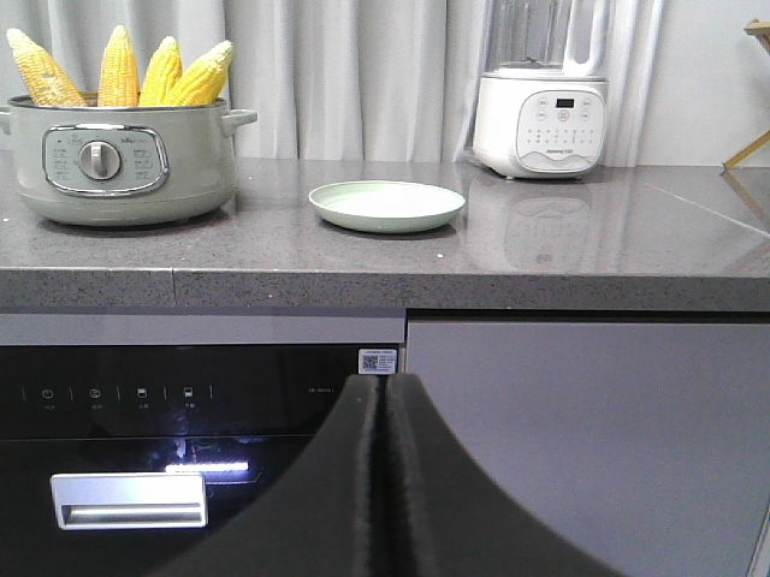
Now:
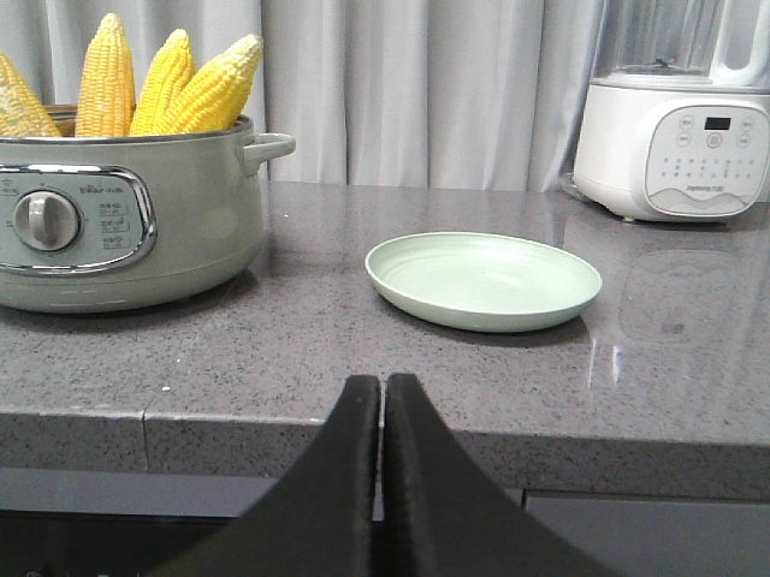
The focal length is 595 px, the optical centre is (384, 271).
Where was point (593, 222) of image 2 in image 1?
[486, 182]
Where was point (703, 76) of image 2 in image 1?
[558, 69]
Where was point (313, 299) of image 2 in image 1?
[273, 221]
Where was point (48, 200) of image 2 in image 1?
[102, 146]
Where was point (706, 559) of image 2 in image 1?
[515, 355]
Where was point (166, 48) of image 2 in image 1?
[161, 50]
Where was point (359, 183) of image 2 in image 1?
[308, 158]
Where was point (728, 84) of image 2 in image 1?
[575, 74]
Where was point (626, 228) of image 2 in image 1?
[508, 185]
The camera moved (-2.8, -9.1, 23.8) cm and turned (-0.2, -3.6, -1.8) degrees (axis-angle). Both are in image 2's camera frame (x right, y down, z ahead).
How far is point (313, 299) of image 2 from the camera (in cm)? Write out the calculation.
Match in image 1: (273, 221)
Lens distortion: small
Without the rotation = (273, 221) rotated by (0.2, 3.6, 1.8) degrees = (313, 217)
Disparity in y = 217 − 299 = -82 px
Pixels from centre = 217 − 271 = -54 px
Depth = (focal length × move down − pixels from centre × move ahead) ÷ disparity = (595 × (-9.1) − (-54) × 23.8) ÷ (-82) = (-5414.5 − (-1285.2)) ÷ (-82) = -4129.3 ÷ (-82) = 50.4 cm
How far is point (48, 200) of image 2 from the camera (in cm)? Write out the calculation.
Match in image 1: (102, 146)
Lens distortion: small
Without the rotation = (102, 146) rotated by (0.2, 3.6, 1.8) degrees = (150, 139)
Disparity in x = 150 − 48 = 102 px
Pixels from centre = 150 − 384 = -234 px
Depth = (focal length × move right − pixels from centre × move ahead) ÷ disparity = (595 × (-2.8) − (-234) × 23.8) ÷ 102 = (-1666 − (-5569.2)) ÷ 102 = 3903.2 ÷ 102 = 38.3 cm
